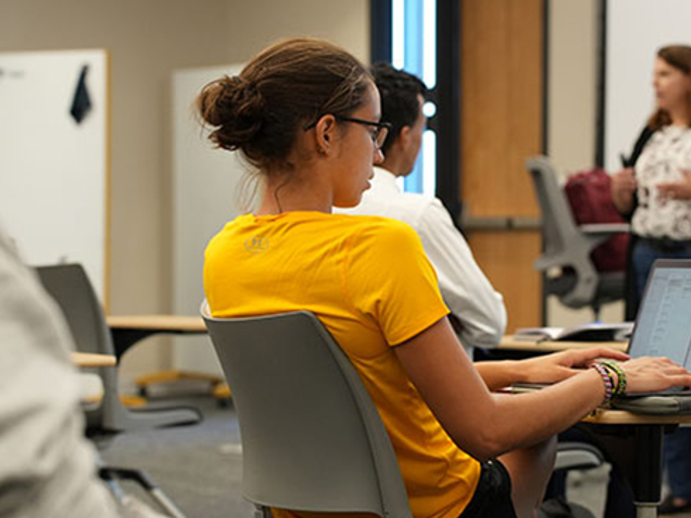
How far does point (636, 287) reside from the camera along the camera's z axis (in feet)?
16.7

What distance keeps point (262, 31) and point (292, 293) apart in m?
7.31

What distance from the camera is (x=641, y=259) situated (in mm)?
5030

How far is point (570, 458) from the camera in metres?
2.85

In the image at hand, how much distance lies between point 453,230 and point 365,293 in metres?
0.93

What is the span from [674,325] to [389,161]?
858 millimetres

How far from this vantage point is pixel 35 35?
8.79m

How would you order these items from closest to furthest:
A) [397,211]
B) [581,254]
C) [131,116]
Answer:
1. [397,211]
2. [581,254]
3. [131,116]

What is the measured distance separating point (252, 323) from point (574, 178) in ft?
14.8

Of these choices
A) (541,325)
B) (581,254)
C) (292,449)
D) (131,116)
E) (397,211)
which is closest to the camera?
(292,449)

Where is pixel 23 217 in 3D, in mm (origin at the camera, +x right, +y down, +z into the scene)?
(-1824, -235, 8334)

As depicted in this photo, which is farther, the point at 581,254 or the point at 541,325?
the point at 541,325

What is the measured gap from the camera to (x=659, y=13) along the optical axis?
6571 mm

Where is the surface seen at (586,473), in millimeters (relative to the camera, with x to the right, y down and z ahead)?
(972, 867, 5867)

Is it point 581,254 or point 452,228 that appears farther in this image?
point 581,254

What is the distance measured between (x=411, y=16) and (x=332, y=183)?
245 inches

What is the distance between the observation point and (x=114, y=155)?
9.03m

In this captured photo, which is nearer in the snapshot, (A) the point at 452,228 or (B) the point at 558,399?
(B) the point at 558,399

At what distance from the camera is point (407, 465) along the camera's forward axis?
2.13 meters

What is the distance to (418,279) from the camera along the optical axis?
6.53ft

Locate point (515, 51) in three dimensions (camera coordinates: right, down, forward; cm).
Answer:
(91, -111, 775)

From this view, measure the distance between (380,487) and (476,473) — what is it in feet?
0.70

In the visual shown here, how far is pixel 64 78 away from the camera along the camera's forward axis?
27.1ft
